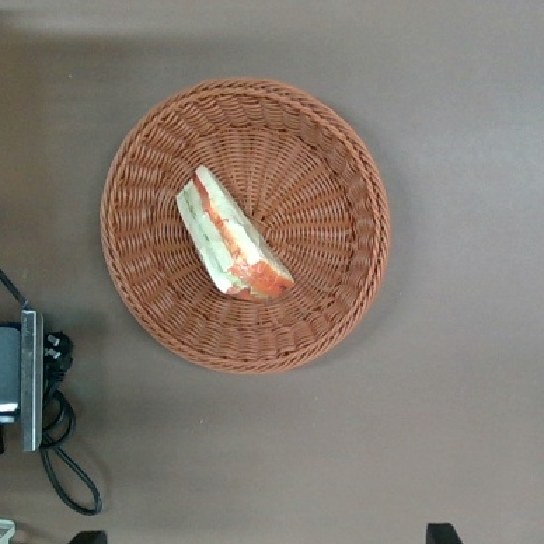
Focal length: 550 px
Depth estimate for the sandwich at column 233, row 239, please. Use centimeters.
Looks like 51.4 centimeters.
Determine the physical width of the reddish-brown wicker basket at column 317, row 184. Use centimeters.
Close to 29.7 centimeters.
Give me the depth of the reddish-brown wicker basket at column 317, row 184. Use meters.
It's about 0.585 meters away.
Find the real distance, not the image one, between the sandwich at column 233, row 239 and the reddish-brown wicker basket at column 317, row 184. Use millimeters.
Looks like 127 millimeters.
